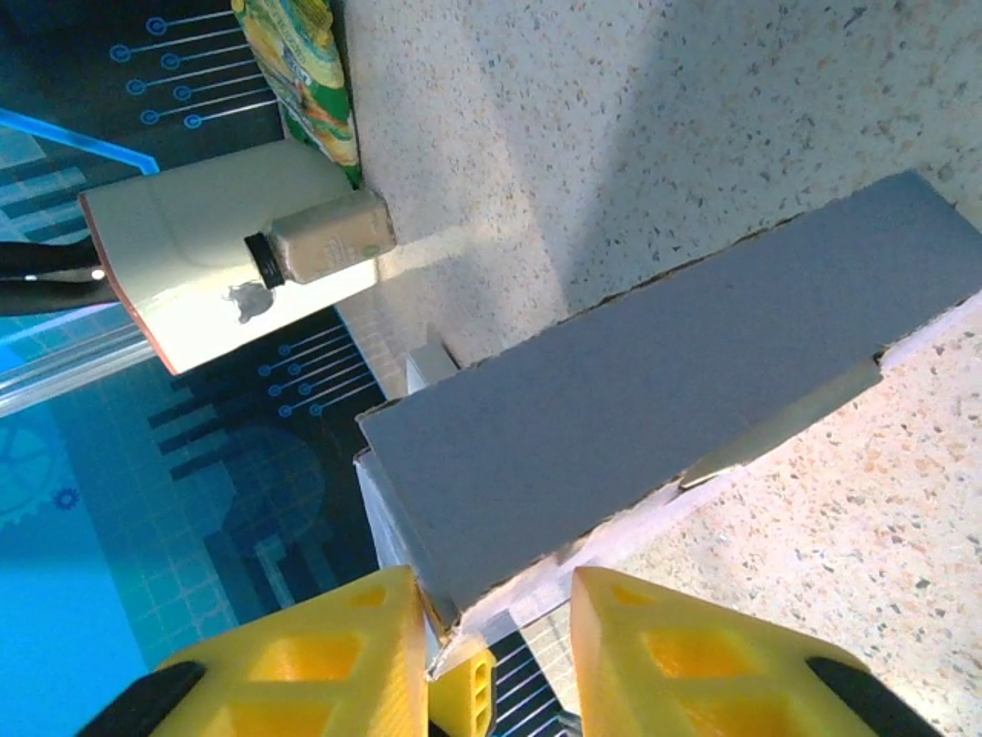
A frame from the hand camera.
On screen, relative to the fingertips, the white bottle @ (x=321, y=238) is higher.
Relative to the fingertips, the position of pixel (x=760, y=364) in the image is higher.
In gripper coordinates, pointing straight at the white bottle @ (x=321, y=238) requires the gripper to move down.
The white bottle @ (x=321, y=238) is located 39.6 cm from the end effector's fingertips.
